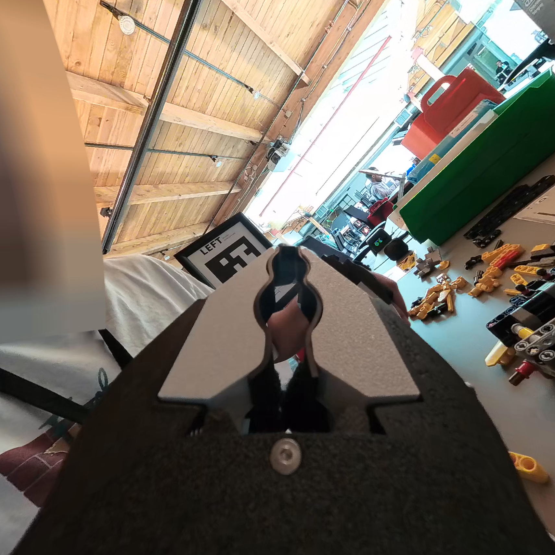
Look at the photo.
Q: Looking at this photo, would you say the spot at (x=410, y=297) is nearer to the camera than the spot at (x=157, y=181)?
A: Yep
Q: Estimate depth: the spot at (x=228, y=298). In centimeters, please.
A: 9.7
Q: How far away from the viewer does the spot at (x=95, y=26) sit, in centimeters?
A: 220.1
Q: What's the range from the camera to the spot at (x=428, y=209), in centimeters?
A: 46.2
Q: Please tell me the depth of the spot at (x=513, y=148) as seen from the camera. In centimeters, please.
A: 39.8
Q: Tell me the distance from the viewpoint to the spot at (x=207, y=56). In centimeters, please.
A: 316.2
